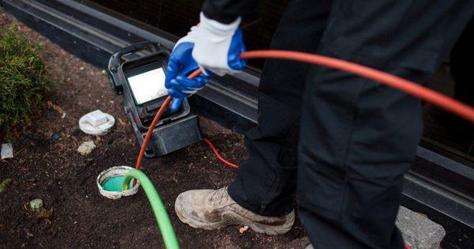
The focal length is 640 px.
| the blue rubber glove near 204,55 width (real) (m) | 0.11 |
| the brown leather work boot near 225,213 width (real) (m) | 0.09 |
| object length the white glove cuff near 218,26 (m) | 0.07 |
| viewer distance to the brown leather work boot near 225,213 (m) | 1.55 |
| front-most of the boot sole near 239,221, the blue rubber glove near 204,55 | blue rubber glove |
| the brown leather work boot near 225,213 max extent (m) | 0.29 |
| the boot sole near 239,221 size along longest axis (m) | 0.28 |
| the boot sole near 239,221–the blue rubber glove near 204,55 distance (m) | 0.45 |
